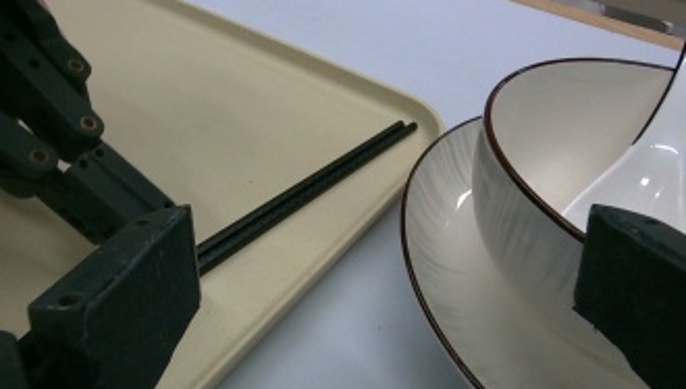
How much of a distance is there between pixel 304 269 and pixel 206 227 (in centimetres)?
4.6

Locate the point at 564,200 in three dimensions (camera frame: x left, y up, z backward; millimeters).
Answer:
(-81, -2, -163)

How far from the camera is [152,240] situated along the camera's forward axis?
0.077 meters

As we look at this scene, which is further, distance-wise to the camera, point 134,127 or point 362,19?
point 362,19

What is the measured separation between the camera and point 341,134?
9.35 inches

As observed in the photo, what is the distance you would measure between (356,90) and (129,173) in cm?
14.8

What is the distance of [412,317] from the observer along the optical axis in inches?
6.44

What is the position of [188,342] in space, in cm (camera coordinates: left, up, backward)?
(5.1, -4.9, -14.9)

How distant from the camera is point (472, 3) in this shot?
38.7cm

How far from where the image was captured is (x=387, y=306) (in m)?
0.166

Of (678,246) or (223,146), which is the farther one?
(223,146)

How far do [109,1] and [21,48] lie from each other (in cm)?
24.3

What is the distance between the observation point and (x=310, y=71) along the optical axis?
0.278 meters

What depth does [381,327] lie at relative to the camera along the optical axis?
16.0 cm

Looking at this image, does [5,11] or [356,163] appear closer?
[5,11]

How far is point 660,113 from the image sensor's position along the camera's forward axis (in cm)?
15.6

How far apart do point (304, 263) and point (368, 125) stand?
0.322 feet

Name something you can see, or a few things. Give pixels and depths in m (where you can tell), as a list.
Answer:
- white bowl [533,188]
- beige tray [221,94]: 0.259 m
- white spoon [668,125]: 0.154 m
